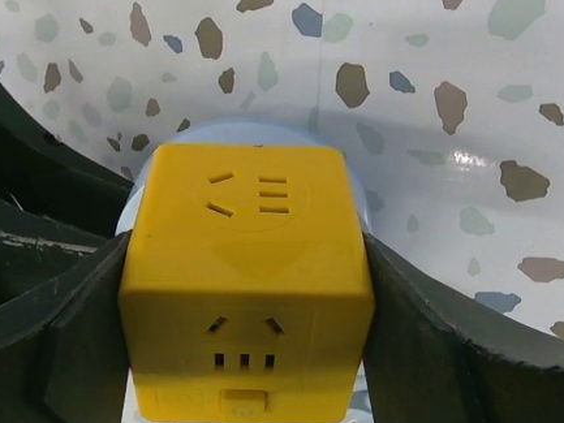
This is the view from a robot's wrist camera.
Q: When you look at this photo, can you tell me which of the two, the yellow cube socket located at (x=245, y=190) or the spot at pixel (x=369, y=303), is positioned farther away from the camera that took it?
A: the yellow cube socket located at (x=245, y=190)
Q: Out of the spot at pixel (x=562, y=186) and the spot at pixel (x=111, y=124), which is closer in?
A: the spot at pixel (x=562, y=186)
Q: What's the camera depth reading for the spot at pixel (x=153, y=98)? (in centimetres) Say it as you would aloud.
A: twenty-six centimetres
Q: how far away is the spot at pixel (x=37, y=398) from the camera in this shot
(in centimetres) Say it as you would aloud.
A: eight centimetres
